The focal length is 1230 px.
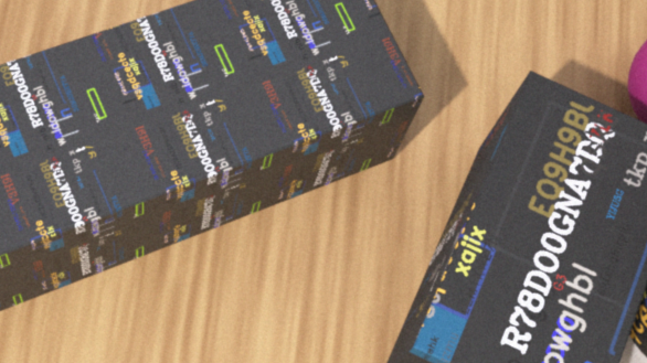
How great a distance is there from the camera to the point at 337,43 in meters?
0.496

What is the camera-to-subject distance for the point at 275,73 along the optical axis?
1.600ft

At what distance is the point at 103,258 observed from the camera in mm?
502

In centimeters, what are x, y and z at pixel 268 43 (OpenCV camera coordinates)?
(-2.2, -5.5, 49.2)

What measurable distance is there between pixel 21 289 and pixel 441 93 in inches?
8.27

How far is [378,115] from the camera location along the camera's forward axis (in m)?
0.490

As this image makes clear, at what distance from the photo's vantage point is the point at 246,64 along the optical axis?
1.599ft

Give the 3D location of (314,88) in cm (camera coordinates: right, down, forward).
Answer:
(-0.4, -3.7, 48.8)

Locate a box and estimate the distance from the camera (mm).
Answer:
(539, 273), 458 mm

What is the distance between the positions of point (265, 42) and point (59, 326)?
145 mm

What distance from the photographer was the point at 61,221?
0.454 m

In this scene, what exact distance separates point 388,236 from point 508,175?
8.8 cm

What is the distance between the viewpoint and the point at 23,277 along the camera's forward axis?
480mm

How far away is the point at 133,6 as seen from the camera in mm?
566
